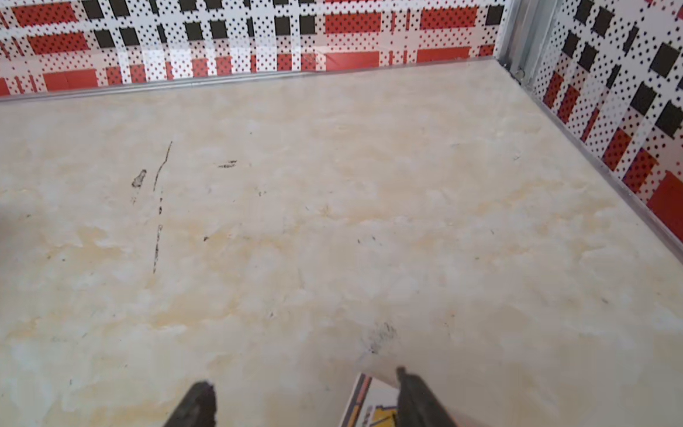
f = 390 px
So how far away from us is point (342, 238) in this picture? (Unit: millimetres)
286 mm
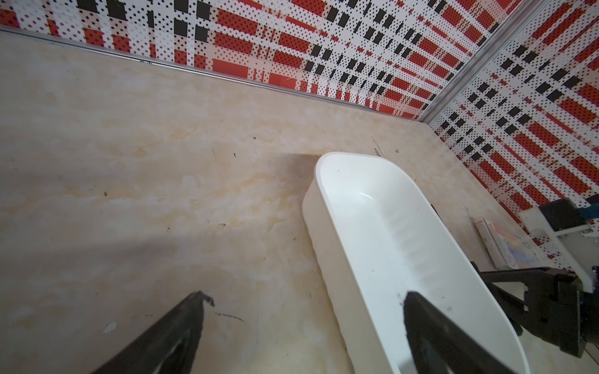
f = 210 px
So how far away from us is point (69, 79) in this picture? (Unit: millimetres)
266 mm
